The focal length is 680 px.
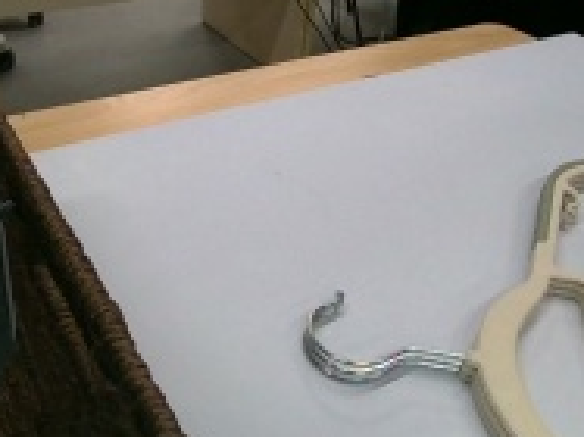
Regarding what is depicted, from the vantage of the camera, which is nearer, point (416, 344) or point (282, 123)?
point (416, 344)

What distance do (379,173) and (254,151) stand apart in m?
0.09

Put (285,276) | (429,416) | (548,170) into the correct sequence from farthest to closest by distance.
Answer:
(548,170), (285,276), (429,416)

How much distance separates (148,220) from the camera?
0.41 meters

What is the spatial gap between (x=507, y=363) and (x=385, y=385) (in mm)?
61

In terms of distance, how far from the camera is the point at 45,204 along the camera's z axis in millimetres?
213

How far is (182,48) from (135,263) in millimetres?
1835

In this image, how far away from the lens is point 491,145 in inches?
20.78

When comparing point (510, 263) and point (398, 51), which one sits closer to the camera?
point (510, 263)

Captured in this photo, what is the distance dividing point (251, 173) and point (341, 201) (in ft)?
0.22

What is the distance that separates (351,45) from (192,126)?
164.8 cm

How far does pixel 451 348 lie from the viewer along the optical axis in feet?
1.16

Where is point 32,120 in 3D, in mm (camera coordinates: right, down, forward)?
(-210, -80, 532)

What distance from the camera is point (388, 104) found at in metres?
0.57

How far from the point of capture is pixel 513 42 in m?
0.75

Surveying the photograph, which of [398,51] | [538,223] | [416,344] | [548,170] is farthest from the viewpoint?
[398,51]

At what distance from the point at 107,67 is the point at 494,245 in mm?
1727

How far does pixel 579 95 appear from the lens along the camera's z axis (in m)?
0.61

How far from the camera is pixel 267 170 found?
0.47 meters

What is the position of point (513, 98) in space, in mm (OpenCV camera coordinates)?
(194, -106, 600)

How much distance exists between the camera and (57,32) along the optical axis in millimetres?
2111

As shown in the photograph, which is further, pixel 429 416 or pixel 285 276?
pixel 285 276

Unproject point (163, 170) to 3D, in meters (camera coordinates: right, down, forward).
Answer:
(-0.088, -0.034, 0.459)
